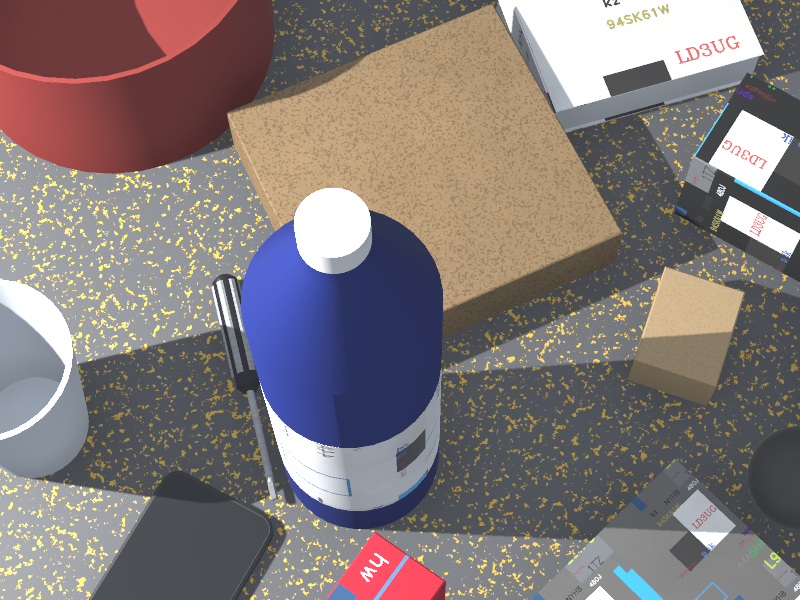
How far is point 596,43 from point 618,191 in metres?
0.091

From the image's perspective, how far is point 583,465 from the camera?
90.9 cm

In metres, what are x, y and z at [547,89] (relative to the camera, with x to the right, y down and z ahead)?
(0.088, -0.126, 0.965)

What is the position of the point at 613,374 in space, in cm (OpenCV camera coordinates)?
(12.3, 4.3, 92.9)

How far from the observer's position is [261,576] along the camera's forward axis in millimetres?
888

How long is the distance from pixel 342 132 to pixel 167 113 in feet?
0.334

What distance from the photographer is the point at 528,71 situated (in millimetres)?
956

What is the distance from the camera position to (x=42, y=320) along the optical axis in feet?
2.811

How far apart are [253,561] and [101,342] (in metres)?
0.162

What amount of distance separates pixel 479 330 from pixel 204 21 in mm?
269

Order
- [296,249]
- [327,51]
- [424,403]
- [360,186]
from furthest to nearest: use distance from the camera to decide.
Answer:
[327,51] > [360,186] > [424,403] > [296,249]

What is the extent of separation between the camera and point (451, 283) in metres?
0.905

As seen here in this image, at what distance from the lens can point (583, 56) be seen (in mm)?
973

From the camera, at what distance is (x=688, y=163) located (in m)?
0.980

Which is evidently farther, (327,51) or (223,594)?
(327,51)

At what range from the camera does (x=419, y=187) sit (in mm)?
928

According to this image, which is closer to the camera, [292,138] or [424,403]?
[424,403]
